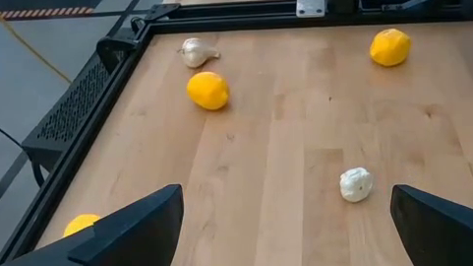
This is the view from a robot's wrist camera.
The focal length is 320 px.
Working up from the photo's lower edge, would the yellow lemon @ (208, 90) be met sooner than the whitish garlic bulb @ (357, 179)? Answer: no
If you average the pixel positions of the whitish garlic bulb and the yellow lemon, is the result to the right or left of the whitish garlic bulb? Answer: left
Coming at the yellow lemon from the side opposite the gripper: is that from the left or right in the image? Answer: left
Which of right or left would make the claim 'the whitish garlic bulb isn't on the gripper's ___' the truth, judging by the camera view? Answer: left
